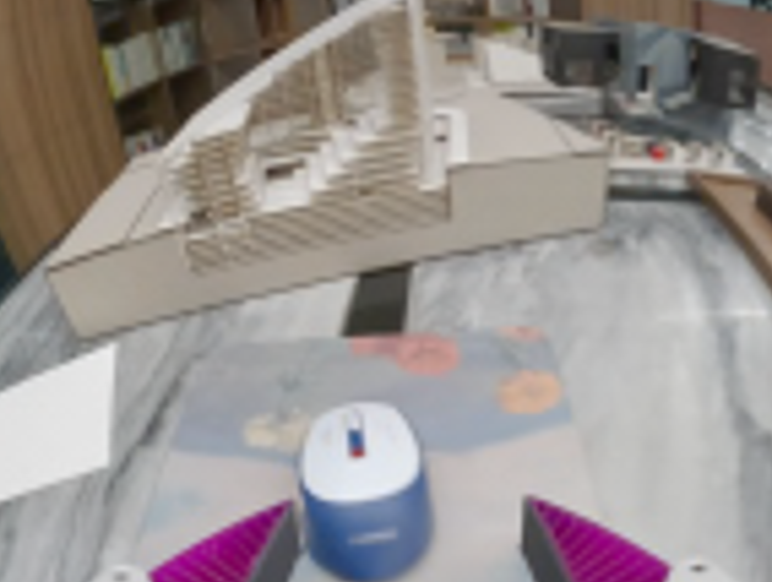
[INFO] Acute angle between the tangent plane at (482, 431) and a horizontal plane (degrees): 2
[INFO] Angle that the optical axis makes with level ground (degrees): 34
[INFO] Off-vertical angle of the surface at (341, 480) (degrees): 82
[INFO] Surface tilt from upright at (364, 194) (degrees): 5
